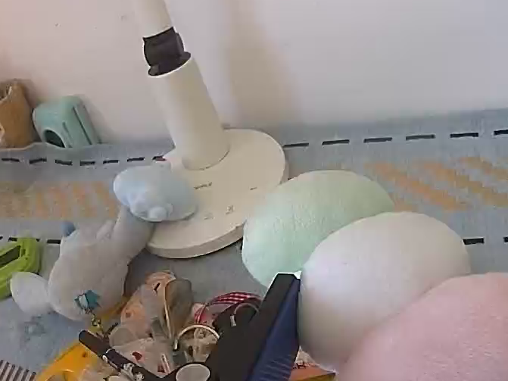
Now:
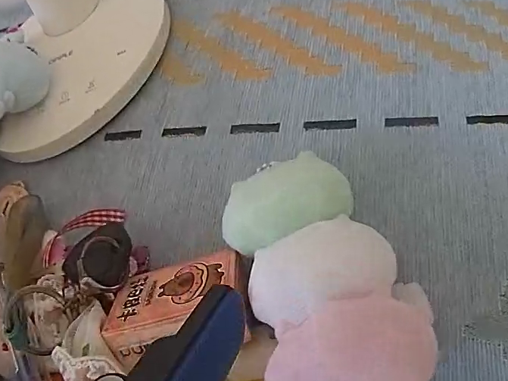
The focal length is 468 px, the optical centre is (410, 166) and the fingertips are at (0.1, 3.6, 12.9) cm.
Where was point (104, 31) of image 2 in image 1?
[238, 171]
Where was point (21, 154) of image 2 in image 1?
[172, 250]
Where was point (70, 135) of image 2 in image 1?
[213, 242]
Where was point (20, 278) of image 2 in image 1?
[175, 330]
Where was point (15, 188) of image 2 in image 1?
[165, 274]
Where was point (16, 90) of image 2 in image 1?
[174, 203]
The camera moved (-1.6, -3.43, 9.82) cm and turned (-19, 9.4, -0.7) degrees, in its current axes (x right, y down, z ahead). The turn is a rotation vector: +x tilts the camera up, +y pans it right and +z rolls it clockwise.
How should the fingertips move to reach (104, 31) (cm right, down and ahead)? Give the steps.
In image 1: (238, 171)
Lens distortion: too large to triangulate
Depth by eye: about 24.4 cm
Right of the camera: about -19.6 cm
Down from the camera: about -8.6 cm
From the fingertips = (right, down, depth) - fingertips = (-19.6, -8.6, 24.4) - (0.1, 3.6, 12.9) = (-19.7, -12.2, 11.5) cm
If I closed now, would that point be between the fingertips? no
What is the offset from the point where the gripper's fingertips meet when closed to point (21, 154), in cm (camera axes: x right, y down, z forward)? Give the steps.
In image 1: (172, 250)
Lens distortion: too large to triangulate
Depth by eye: about 19.9 cm
Right of the camera: about -22.3 cm
Down from the camera: about -0.7 cm
From the fingertips = (right, down, depth) - fingertips = (-22.3, -0.7, 19.9) - (0.1, 3.6, 12.9) = (-22.4, -4.3, 7.0) cm
If I closed now, would that point be between the fingertips? no
